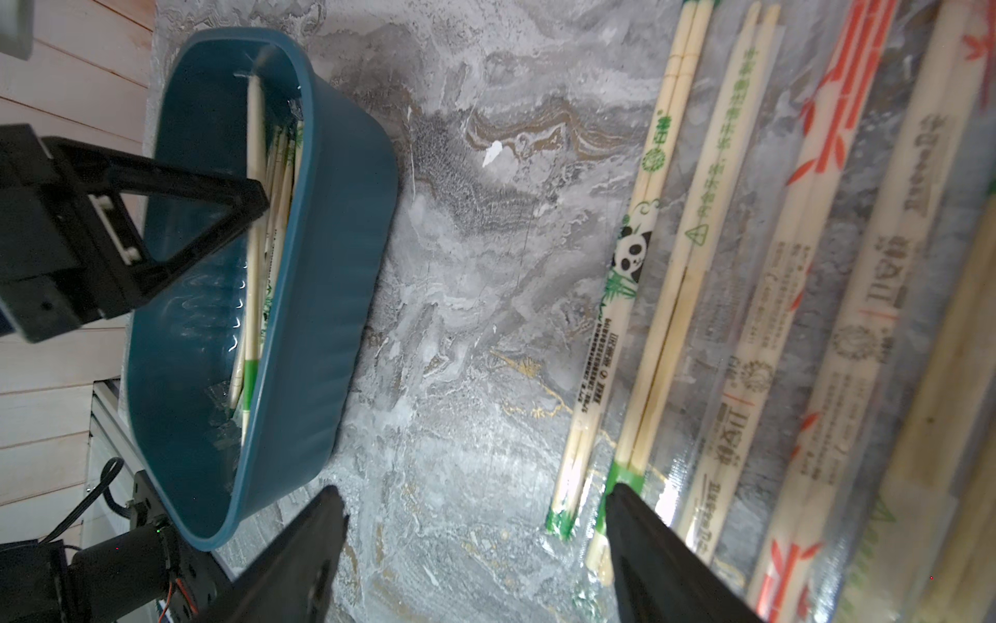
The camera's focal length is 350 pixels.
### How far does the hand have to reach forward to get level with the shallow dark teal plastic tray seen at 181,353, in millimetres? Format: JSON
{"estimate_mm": 149}

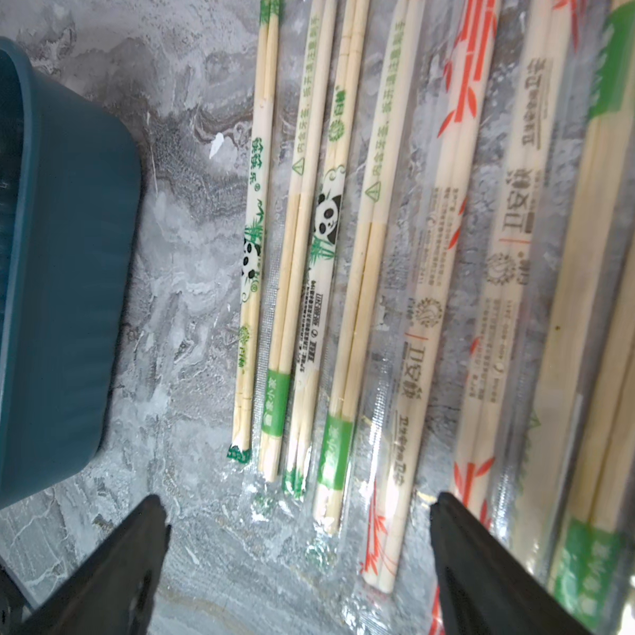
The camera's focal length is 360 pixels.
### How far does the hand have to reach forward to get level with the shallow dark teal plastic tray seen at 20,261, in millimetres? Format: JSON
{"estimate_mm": 86}

